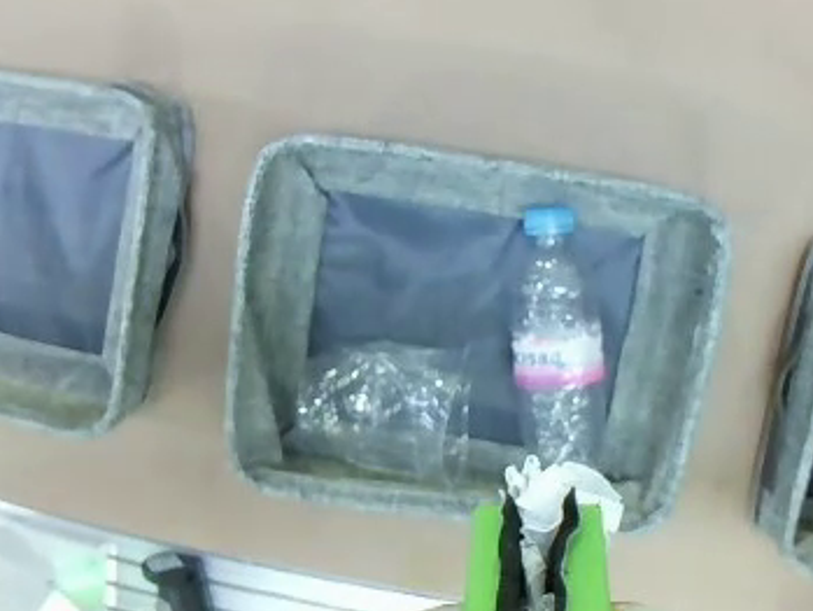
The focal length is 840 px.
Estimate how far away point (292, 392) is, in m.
0.564
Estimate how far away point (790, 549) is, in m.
0.524
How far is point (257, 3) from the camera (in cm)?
52.3
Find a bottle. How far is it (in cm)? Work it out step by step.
Location: (555, 322)
Edge pixels: (513, 335), (602, 335)
Apparent size = 602 - 513 = 89 px
True size ~ 5.6 cm
Distance = focal length * true size / apparent size = 840 * 5.6 / 89 = 52.9 cm
